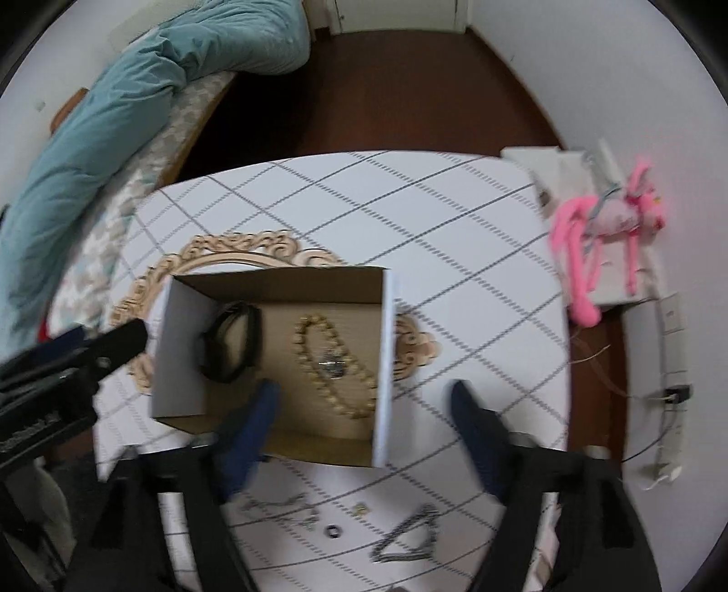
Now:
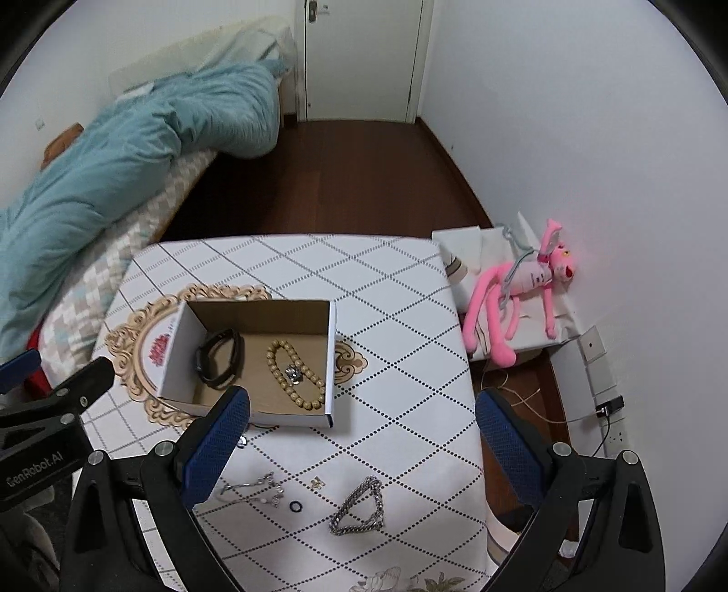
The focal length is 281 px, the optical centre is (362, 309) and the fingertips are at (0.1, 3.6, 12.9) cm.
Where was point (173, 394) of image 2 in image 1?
[171, 406]
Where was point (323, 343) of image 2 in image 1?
[376, 321]
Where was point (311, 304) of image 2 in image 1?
[359, 271]
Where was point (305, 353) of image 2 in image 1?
[350, 333]
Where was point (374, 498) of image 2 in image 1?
[427, 527]
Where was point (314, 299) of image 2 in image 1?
[362, 265]
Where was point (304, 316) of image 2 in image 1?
[348, 283]
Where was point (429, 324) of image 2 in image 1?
[524, 291]
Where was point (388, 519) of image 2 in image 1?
[439, 547]
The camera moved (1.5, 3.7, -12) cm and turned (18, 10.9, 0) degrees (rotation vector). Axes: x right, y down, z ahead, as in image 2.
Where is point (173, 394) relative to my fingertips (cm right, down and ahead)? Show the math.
In image 1: (171, 406)
Lens distortion: noticeable, but triangulation still works here
Corrected for the turn = (171, 406) rotated by (-18, -10.9, 0) degrees = (24, 556)
Parallax in y = 556 - 394 = 162 px
Pixels from centre = 556 - 309 = 247 px
Depth = (focal length × move down - pixels from centre × move ahead) / parallax = (281 × 3.7 - 247 × (-12)) / 162 = (1039.7 - (-2964)) / 162 = 4003.7 / 162 = 24.7 cm
Right of the camera ≈ -20.7 cm
Down from the camera ≈ 9.3 cm
Offset = (right, down, depth) - fingertips = (-20.7, 9.3, 24.7) - (0.1, 3.6, 12.9) = (-20.8, 5.7, 11.8) cm
If I closed now, would that point be between the fingertips? no
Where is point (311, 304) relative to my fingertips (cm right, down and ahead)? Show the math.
In image 1: (359, 271)
Lens distortion: small
Corrected for the turn = (359, 271) rotated by (-18, -10.9, 0) degrees = (304, 360)
Parallax in y = 360 - 304 = 56 px
Pixels from centre = 360 - 309 = 51 px
Depth = (focal length × move down - pixels from centre × move ahead) / parallax = (281 × 3.7 - 51 × (-12)) / 56 = (1039.7 - (-612)) / 56 = 1651.7 / 56 = 29.5 cm
Right of the camera = (x - centre x) × depth / focal length = (311 - 362) × 29.5 / 281 = -5.4 cm
Down from the camera = (y - centre y) × depth / focal length = (304 - 309) × 29.5 / 281 = -0.5 cm
Offset = (right, down, depth) - fingertips = (-5.4, -0.5, 29.5) - (0.1, 3.6, 12.9) = (-5.5, -4.1, 16.6) cm
If I closed now, would that point be between the fingertips? no
